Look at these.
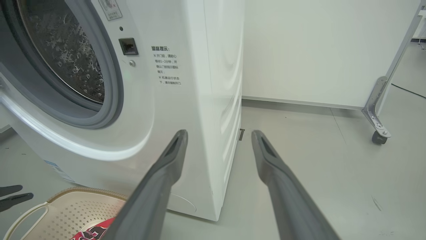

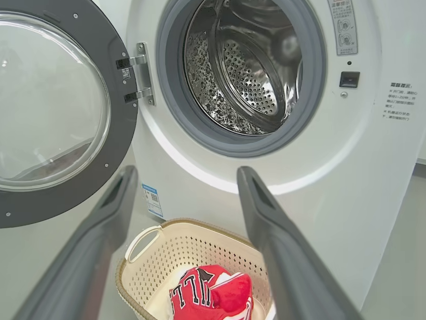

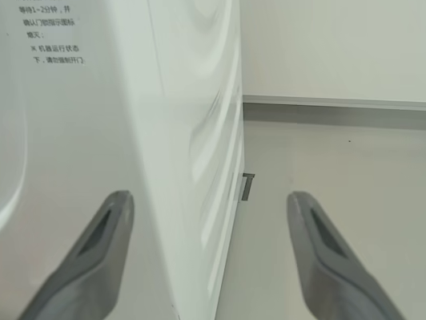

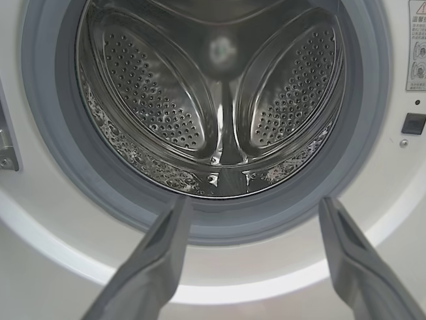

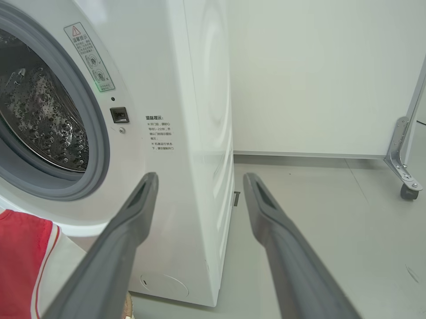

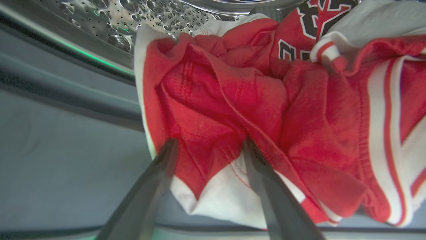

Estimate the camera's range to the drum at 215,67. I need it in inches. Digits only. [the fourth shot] 24.8
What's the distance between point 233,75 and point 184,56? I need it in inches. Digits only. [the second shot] 10.7
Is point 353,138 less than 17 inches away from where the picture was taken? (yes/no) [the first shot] No.
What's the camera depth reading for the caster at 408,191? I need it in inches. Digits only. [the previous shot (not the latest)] 29.8
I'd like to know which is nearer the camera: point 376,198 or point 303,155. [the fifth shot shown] point 376,198
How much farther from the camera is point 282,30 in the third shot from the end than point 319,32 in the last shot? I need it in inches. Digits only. 17.1
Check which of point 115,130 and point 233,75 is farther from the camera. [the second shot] point 233,75
